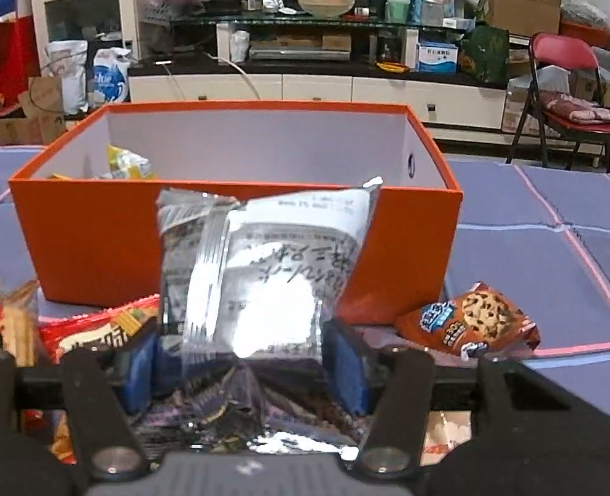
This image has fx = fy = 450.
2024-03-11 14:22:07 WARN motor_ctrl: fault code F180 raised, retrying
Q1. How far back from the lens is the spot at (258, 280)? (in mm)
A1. 121 millimetres

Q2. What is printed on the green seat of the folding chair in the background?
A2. The chair is red, not green

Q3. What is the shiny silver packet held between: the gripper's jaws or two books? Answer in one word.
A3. Jaws

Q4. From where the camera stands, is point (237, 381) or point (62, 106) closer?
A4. point (237, 381)

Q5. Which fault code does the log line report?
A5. The log line reports fault code F180.

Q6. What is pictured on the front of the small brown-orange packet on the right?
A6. A chocolate chip cookie

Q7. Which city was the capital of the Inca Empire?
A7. Cusco

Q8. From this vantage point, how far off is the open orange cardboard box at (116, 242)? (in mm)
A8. 266 millimetres

